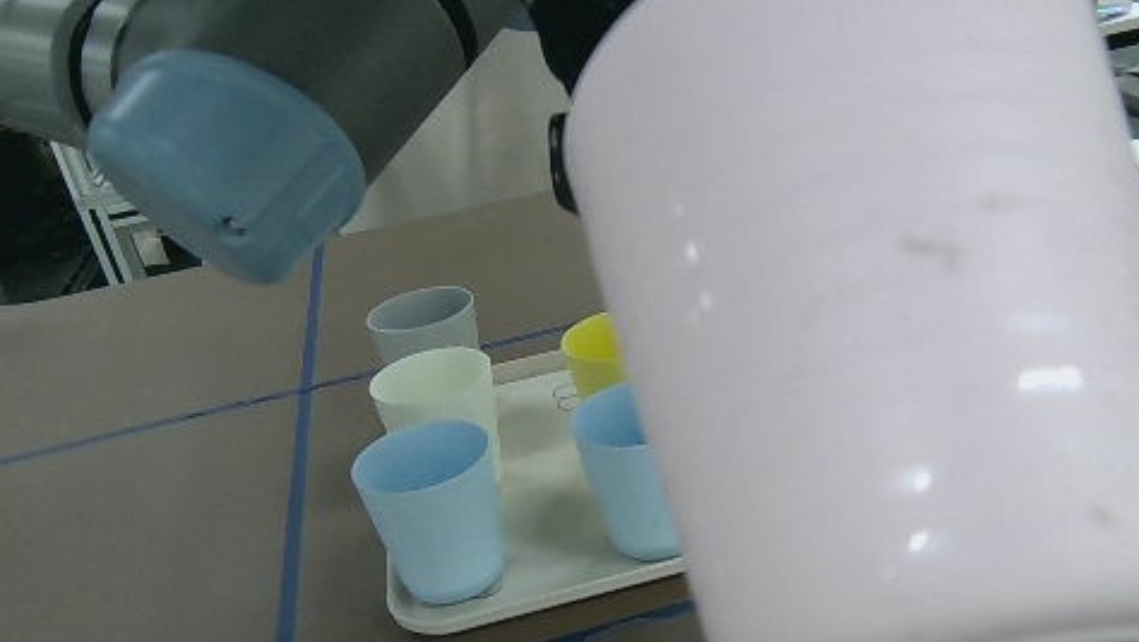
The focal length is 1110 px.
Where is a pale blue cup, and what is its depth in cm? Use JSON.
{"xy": [424, 477], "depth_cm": 63.6}
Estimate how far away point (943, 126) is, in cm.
13.7
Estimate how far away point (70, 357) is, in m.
1.05
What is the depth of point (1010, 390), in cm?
13.1
